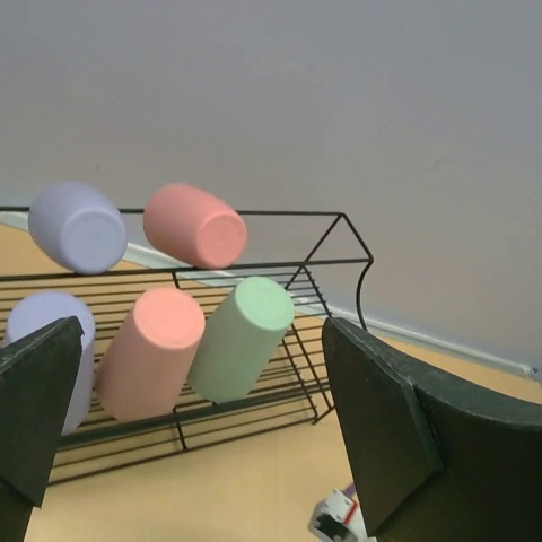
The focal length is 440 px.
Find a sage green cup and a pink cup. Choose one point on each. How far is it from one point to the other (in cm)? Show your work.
Sage green cup: pixel (246, 328), depth ≈ 39.2 cm
Pink cup: pixel (189, 225), depth ≈ 39.2 cm
Offset in the image plane ≈ 10.4 cm
Depth offset = 39.2 - 39.2 = 0.0 cm
Straight-line distance = √(offset in the image plane² + depth offset²) = √(10.4² + 0.0²) = 10.4 cm
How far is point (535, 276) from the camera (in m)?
0.738
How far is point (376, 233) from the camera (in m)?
0.699
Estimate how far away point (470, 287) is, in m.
0.771
